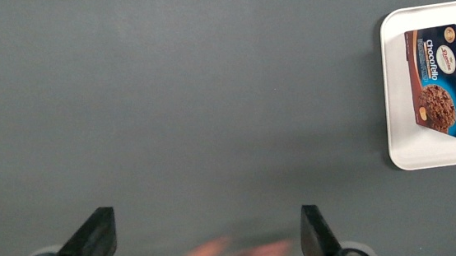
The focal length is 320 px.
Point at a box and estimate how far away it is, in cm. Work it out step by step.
Position in the image: (446, 56)
Edges: (447, 25), (447, 133)
Apparent size = 133 - 25 = 108 px
Physical size: about 13.1 cm
Distance from the camera = focal length * physical size / apparent size = 320 * 13.1 / 108 = 38.8 cm
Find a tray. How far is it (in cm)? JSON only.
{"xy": [417, 146], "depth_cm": 48.9}
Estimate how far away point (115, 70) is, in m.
0.48
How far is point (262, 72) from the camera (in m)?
0.48
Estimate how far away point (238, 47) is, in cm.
47.2
